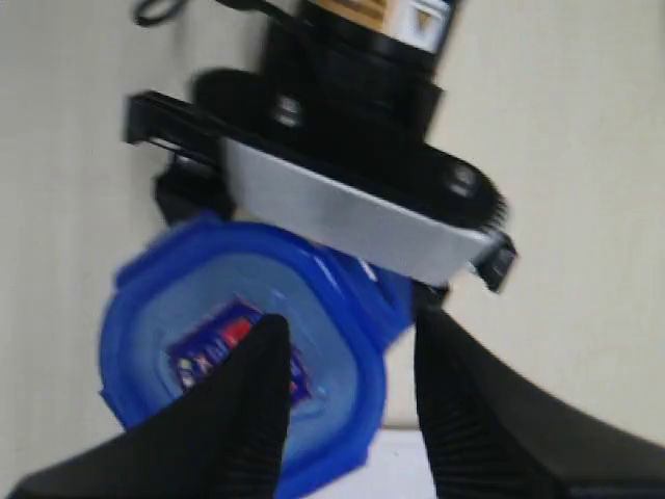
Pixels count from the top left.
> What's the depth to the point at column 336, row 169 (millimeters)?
131 mm, roughly.
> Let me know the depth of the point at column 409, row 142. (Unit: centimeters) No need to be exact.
Estimated at 13 cm.
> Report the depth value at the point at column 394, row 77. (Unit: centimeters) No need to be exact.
I'd say 18 cm.
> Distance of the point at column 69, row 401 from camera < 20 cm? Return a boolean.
false
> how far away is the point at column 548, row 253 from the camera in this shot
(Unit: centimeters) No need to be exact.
I'd estimate 39 cm.
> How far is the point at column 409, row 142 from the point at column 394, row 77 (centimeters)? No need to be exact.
About 6 cm, straight-line.
